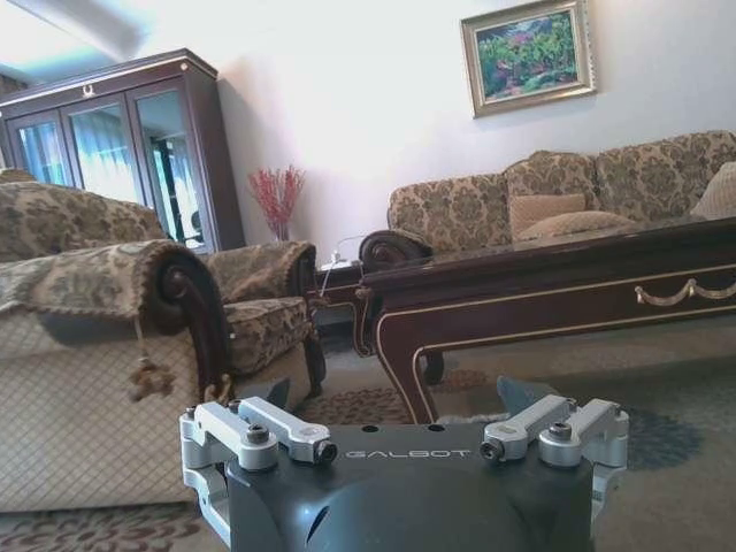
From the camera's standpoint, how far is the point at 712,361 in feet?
5.121

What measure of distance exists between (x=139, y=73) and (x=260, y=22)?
0.933m

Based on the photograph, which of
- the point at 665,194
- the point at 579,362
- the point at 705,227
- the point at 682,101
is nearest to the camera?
the point at 705,227

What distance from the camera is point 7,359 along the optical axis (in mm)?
1061

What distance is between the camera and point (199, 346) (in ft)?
3.627

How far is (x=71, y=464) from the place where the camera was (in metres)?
1.102

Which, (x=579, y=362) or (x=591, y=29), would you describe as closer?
(x=579, y=362)

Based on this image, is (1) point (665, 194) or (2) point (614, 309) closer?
(2) point (614, 309)

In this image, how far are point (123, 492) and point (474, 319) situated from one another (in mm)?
939

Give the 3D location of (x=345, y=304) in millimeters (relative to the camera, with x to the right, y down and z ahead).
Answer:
(-138, 113, 2444)

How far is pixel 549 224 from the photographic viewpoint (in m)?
2.283

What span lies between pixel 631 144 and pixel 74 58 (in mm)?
3920

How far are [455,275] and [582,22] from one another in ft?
9.009

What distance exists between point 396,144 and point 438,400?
6.864 ft

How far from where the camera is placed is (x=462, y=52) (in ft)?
10.013

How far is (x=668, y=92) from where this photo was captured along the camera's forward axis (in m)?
2.880

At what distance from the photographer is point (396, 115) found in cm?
316.6

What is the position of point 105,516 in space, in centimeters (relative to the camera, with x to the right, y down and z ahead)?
(-68.8, 60.4, 116.0)

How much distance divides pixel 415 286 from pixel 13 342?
0.900 m

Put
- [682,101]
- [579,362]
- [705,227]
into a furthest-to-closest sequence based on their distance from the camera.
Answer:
[682,101]
[579,362]
[705,227]

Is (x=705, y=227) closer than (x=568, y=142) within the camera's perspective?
Yes

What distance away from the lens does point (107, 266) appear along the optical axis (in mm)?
922

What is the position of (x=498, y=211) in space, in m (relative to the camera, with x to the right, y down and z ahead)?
(0.785, -0.446, 2.798)
